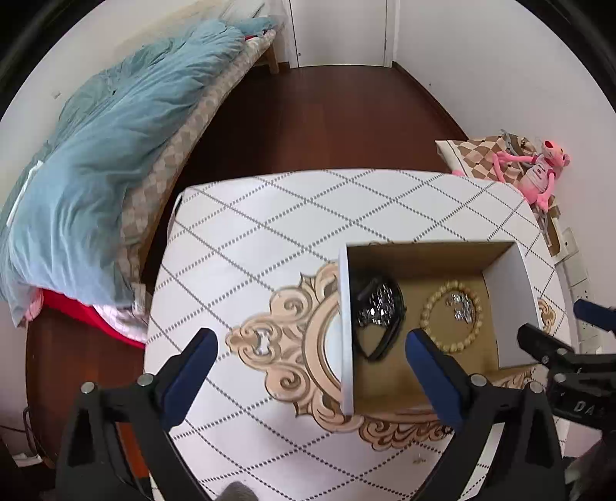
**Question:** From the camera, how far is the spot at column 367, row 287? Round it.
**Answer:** 20 centimeters

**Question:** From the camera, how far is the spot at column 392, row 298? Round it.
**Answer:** 21 centimeters

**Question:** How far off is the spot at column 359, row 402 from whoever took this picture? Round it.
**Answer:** 17 centimeters

